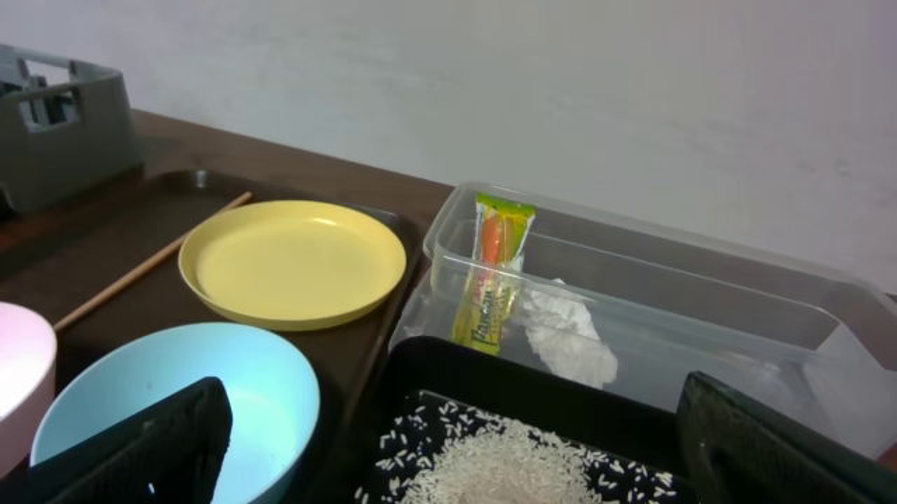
1. What's the distance between the gripper's fingertips and the round yellow plate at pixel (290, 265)?
335mm
2. Relative to my fingertips, how far to the side is the snack wrapper?
Right: 47mm
3. What forward distance along the gripper's axis separates the fingertips from the snack wrapper?
261mm
